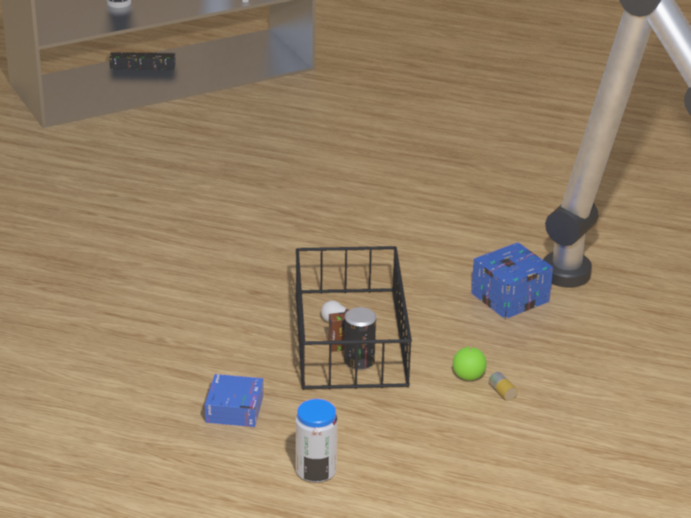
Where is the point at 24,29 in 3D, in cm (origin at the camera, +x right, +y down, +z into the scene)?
(-83.6, -59.8, 432.4)

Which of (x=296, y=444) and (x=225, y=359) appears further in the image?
(x=225, y=359)

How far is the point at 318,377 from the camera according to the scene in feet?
11.482

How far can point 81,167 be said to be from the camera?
13.865ft

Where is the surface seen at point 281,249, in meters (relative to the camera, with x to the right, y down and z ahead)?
(-0.150, -0.023, 3.917)

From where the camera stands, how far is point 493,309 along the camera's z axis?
371.5 cm

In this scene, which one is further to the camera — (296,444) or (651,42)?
(651,42)

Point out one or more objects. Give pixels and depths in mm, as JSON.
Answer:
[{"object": "box", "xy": [511, 280], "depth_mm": 3650}, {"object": "jar", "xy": [316, 440], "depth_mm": 3153}]

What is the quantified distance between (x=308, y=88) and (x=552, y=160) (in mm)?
746

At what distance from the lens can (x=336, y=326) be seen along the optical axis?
3.541 metres

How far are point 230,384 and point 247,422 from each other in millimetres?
93

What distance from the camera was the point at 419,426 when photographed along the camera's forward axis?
11.042 feet

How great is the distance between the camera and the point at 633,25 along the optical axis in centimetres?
340.8

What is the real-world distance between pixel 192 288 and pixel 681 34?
1.222 m

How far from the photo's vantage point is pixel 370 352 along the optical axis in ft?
11.493

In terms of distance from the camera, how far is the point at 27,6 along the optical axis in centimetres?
423.7

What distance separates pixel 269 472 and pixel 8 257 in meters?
0.988

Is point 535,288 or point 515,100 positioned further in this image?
point 515,100
